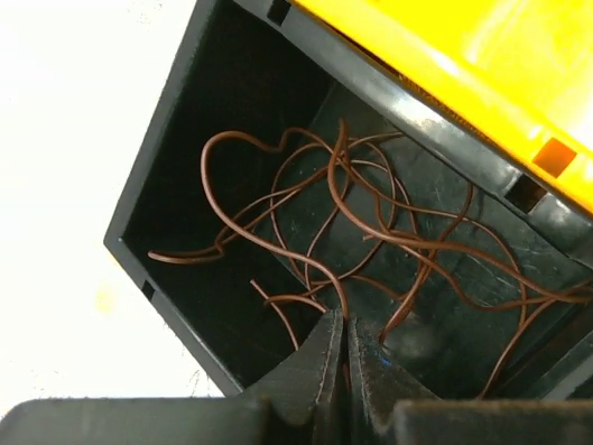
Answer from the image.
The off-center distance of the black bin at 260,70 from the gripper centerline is 3 cm to the left.
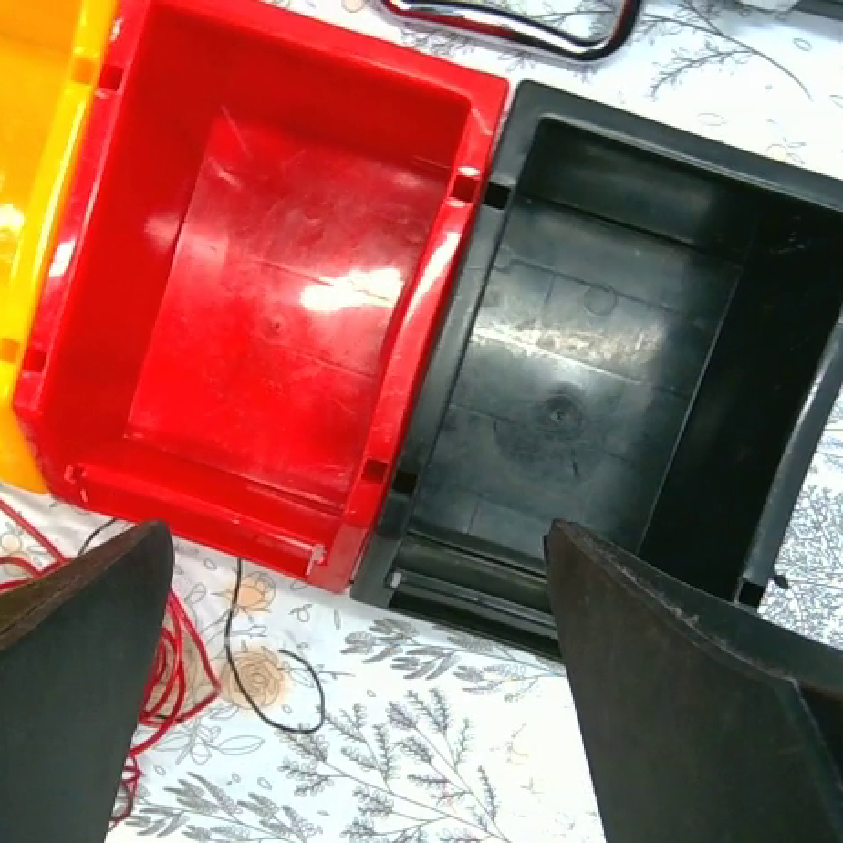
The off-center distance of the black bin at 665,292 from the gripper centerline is 12 cm to the right.
